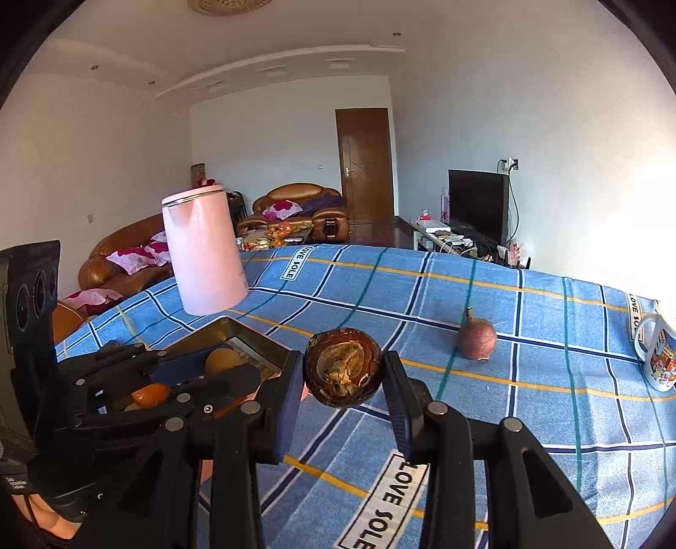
Input: Give me the depth of the spot at pixel (524, 301). (in feet) Reply in plain English.
Output: I'd estimate 1.0 feet.
Input: Distance from the spot at pixel (346, 111) to the spot at pixel (436, 126)? (in feet) Reply in plain English.
Output: About 6.9 feet apart.
Input: the camera and the spot at pixel (278, 207) less than 20 feet apart? (Y/N)
Output: Y
Input: How far does the camera sit from the spot at pixel (436, 230)? (in feet) Reply in plain English.
Output: About 6.7 feet from the camera.
